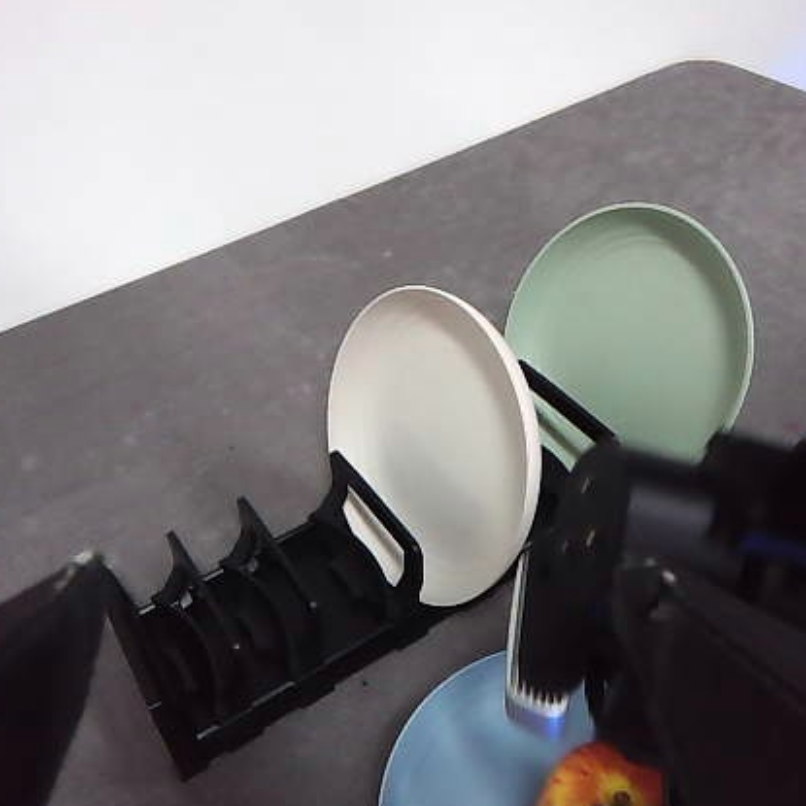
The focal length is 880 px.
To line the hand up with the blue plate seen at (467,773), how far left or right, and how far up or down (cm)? Right: 5.8 centimeters, down: 29.6 centimeters
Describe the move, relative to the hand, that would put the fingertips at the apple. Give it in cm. Right: 10.9 centimeters, down: 23.8 centimeters, forward: 21.1 centimeters
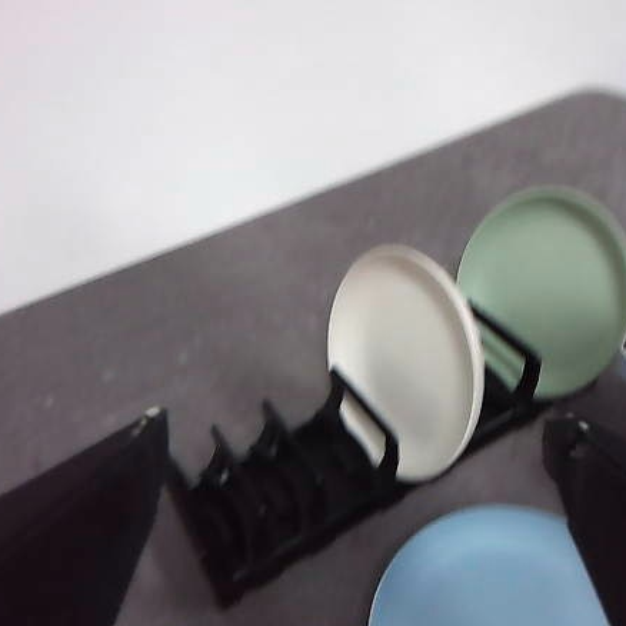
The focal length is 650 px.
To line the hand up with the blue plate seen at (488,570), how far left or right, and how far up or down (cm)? Right: 10.2 centimeters, down: 30.8 centimeters
